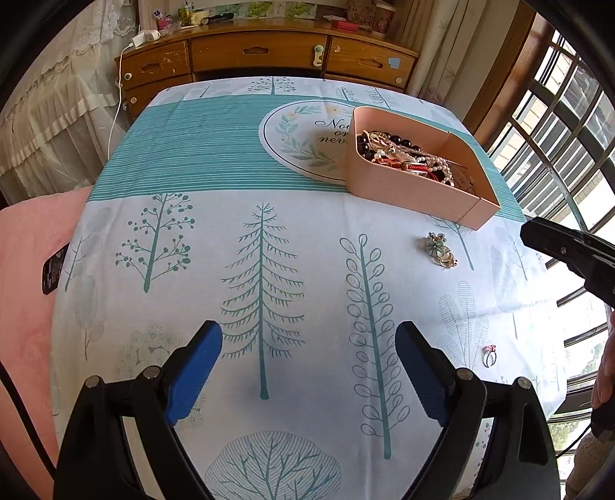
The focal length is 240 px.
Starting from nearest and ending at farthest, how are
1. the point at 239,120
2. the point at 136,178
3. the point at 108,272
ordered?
the point at 108,272, the point at 136,178, the point at 239,120

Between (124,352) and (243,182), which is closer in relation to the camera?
(124,352)

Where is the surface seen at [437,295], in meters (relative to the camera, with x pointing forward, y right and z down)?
(0.191, 0.120, 0.032)

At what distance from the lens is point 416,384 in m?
0.08

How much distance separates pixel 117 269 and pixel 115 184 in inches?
5.01

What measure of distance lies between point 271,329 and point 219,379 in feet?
0.17

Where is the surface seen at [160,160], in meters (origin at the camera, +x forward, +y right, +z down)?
(0.229, -0.176, -0.122)

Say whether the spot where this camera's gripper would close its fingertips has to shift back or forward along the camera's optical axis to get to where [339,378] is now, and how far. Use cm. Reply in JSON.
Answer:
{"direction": "forward", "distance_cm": 2.3}

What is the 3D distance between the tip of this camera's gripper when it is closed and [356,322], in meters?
0.06

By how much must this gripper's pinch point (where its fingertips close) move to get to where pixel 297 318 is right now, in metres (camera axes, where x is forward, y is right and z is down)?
(0.040, -0.006, 0.007)

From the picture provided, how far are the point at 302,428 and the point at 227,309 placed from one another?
10.3cm

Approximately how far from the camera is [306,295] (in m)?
0.18

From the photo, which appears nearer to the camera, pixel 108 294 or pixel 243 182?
pixel 108 294

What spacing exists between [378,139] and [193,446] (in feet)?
1.19

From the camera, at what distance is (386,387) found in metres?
0.15

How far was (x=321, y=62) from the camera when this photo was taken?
625 mm

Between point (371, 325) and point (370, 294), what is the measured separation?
26mm

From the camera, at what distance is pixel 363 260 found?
197 mm

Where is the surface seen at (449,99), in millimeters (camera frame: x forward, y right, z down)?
(639, 568, -635)

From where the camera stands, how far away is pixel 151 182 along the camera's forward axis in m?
0.21

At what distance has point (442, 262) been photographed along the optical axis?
20.5 centimetres

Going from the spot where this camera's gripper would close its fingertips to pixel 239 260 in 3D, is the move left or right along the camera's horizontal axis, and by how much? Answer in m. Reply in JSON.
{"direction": "left", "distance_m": 0.053}

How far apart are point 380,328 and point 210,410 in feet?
0.47

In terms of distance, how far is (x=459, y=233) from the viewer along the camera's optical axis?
228mm

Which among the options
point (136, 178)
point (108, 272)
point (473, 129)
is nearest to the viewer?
point (108, 272)

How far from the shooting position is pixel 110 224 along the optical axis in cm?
18.6

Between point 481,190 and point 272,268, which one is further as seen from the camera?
point 481,190
